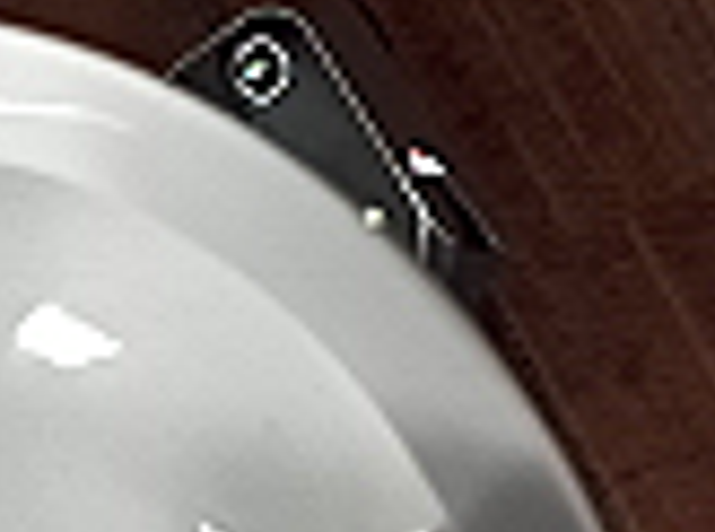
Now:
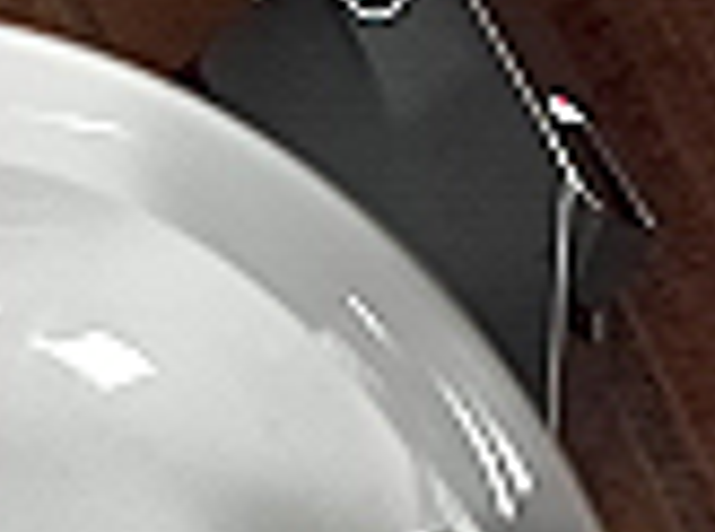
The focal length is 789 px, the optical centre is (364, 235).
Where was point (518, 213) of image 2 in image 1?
hidden
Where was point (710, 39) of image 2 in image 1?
[549, 80]
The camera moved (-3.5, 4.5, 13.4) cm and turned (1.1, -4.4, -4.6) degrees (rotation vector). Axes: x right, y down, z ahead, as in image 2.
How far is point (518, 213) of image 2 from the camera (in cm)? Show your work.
Same point in image 1: hidden, so can't triangulate
Estimated depth: about 54.4 cm
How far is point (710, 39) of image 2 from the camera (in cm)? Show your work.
Same point in image 1: (549, 80)
Lens distortion: small
Without the rotation = (549, 80) rotated by (-1.1, 4.4, 4.6) degrees = (625, 111)
Parallax in x = 625 - 710 = -85 px
Pixels from centre = 625 - 364 = 261 px
Depth = (focal length * move right - pixels from centre * move ahead) / parallax = (789 * (-3.5) - 261 * 13.4) / (-85) = (-2761.5 - 3497.4) / (-85) = -6258.9 / (-85) = 73.6 cm
